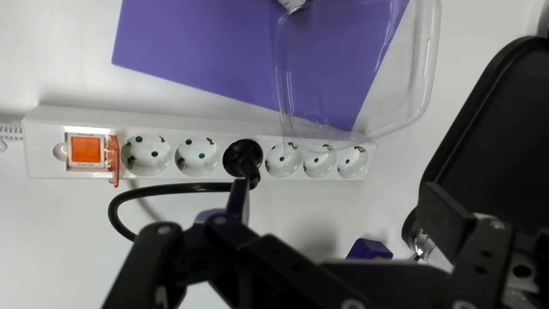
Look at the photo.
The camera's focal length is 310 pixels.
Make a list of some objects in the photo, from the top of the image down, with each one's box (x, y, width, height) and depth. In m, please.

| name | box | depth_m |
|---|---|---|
| clear plastic container | [274, 0, 167, 153] | 0.345 |
| purple sheet | [112, 0, 297, 130] | 0.287 |
| black tray | [421, 37, 128, 198] | 0.415 |
| white power strip | [22, 106, 355, 75] | 0.279 |
| black power plug | [223, 139, 40, 50] | 0.283 |
| purple block | [346, 239, 47, 21] | 0.455 |

